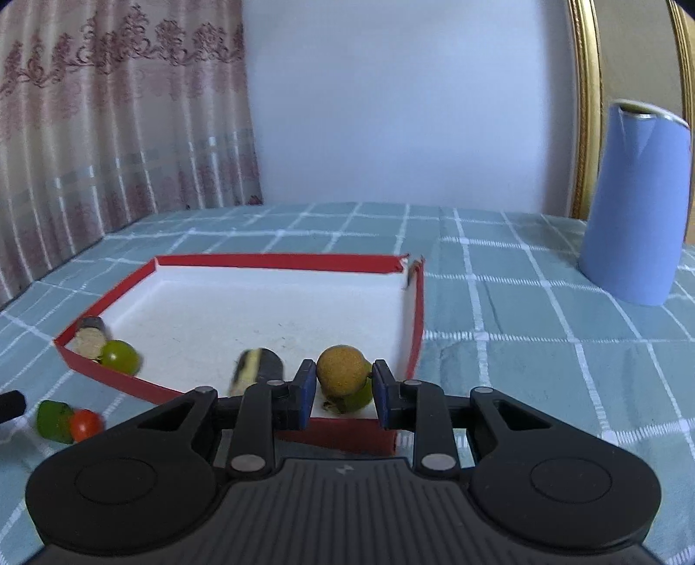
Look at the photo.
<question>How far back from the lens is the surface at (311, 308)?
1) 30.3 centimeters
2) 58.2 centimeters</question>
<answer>1</answer>
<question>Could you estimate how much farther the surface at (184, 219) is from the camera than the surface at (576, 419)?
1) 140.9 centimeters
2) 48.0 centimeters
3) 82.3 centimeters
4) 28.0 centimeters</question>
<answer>2</answer>
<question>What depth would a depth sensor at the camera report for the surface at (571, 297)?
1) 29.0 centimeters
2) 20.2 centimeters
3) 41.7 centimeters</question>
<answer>1</answer>
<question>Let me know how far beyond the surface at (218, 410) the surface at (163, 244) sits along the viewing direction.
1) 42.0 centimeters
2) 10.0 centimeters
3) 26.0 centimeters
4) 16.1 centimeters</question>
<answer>1</answer>
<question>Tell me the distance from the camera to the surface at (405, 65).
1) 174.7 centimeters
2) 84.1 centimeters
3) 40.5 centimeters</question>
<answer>2</answer>
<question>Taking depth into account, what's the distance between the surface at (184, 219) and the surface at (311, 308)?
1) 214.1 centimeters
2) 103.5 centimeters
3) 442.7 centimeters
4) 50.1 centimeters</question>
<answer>4</answer>
